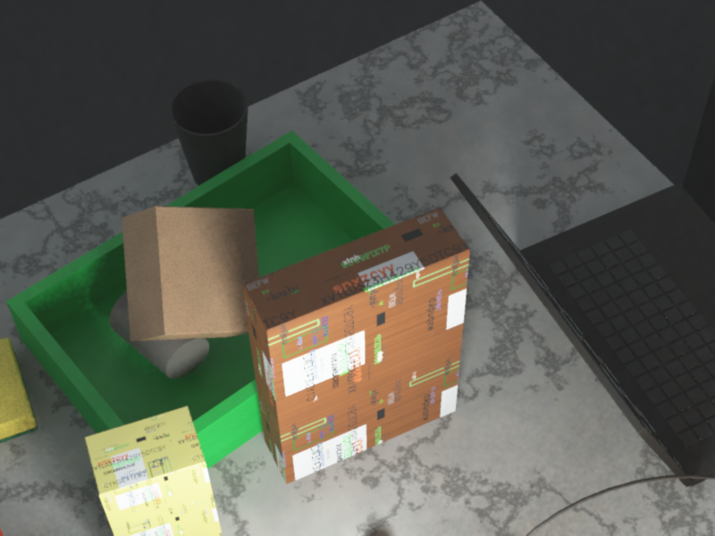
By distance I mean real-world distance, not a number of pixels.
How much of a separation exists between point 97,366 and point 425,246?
442 mm

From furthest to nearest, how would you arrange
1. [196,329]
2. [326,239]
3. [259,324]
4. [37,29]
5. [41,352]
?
[37,29]
[326,239]
[41,352]
[196,329]
[259,324]

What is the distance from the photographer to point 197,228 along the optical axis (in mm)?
1262

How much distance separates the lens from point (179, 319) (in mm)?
1236

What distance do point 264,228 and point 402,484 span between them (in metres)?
0.366

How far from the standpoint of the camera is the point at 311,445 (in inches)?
49.30

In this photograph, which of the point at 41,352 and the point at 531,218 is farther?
the point at 531,218

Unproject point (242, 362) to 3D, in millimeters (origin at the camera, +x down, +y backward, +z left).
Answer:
(102, -1376, 124)

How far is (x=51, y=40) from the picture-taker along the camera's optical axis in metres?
2.761

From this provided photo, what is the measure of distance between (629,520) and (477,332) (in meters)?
0.264

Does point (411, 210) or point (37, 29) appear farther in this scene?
point (37, 29)

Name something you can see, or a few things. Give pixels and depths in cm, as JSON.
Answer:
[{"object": "cup", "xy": [210, 116], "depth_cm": 151.9}]

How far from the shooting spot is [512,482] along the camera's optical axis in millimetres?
1287

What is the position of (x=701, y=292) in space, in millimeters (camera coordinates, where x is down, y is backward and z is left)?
(27, -1411, -380)

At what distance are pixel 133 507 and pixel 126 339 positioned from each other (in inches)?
10.09

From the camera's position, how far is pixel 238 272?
128.6cm

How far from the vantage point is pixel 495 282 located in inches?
56.64

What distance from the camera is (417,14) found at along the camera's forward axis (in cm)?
279.4
